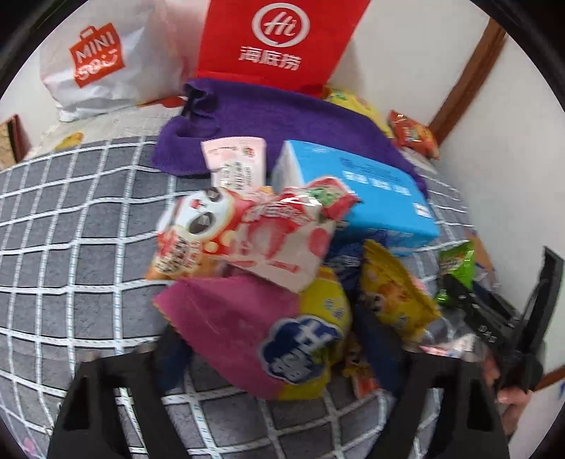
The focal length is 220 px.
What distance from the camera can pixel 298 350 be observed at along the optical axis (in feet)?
0.255

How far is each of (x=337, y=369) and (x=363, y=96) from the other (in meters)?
0.580

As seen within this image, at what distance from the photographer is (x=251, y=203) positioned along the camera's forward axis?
127 millimetres

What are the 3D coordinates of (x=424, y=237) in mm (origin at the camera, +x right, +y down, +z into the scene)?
(138, -8, 172)

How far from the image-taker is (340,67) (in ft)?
1.173

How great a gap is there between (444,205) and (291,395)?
0.436 meters

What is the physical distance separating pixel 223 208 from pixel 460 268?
9.87 inches

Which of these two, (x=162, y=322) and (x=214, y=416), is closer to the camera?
(x=214, y=416)

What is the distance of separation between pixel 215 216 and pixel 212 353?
0.072 meters

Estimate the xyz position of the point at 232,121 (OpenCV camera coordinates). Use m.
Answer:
(-0.061, -0.165, 0.253)

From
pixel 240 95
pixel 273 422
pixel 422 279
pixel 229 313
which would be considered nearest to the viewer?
pixel 229 313

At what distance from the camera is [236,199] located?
0.406ft

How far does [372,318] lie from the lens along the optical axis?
0.094m

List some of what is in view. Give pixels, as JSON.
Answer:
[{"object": "white shopping bag", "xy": [95, 67]}]

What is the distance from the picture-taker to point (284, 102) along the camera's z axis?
31.0cm

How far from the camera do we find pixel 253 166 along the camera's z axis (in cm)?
16.6

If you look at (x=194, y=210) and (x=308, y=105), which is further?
(x=308, y=105)

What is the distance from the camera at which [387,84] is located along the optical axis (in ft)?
1.296
